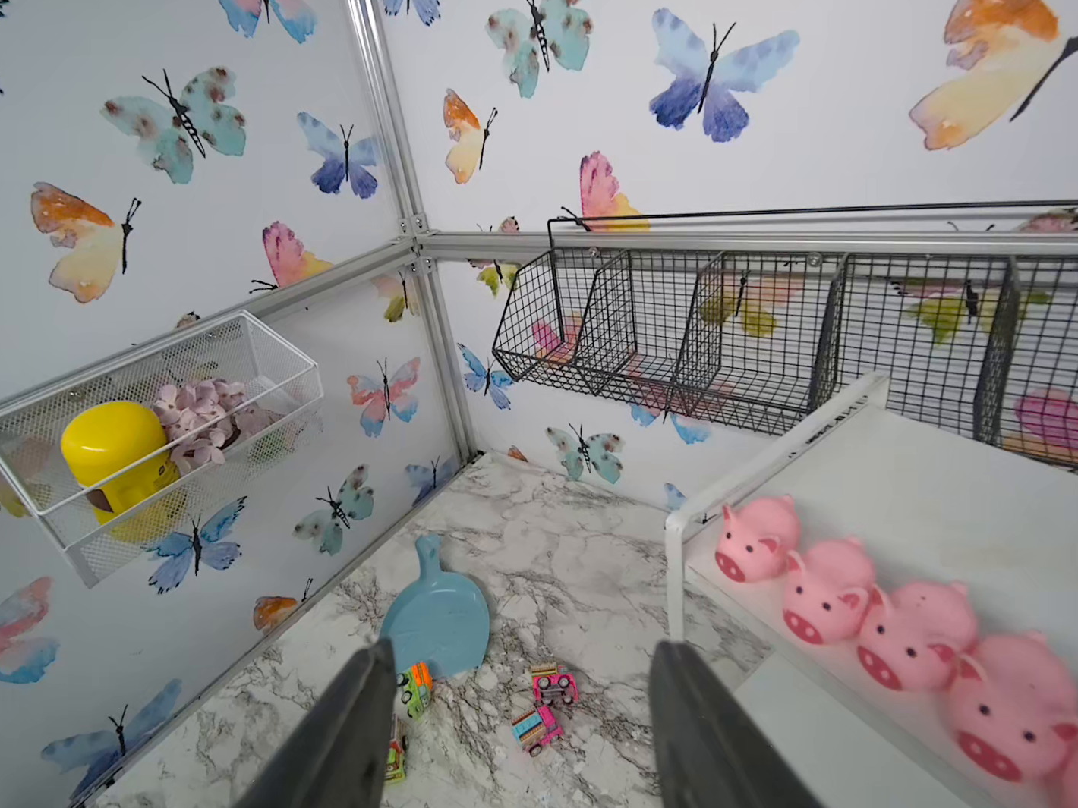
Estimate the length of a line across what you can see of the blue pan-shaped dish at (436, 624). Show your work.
Real size ≈ 13.4 cm
Edge pixels: (395, 597), (488, 621)
Size in the image = √((488 − 395)² + (621 − 597)²) = 96 px
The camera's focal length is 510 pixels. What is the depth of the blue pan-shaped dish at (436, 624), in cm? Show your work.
Distance = focal length × real size ÷ size in the image = 510 × 13.4 ÷ 96 = 71.2 cm
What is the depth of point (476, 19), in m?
0.63
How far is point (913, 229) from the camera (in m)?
0.45
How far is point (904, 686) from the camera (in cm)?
19.9
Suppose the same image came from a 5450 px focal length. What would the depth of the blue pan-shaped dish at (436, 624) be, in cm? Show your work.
Distance = focal length × real size ÷ size in the image = 5450 × 13.4 ÷ 96 = 760.7 cm
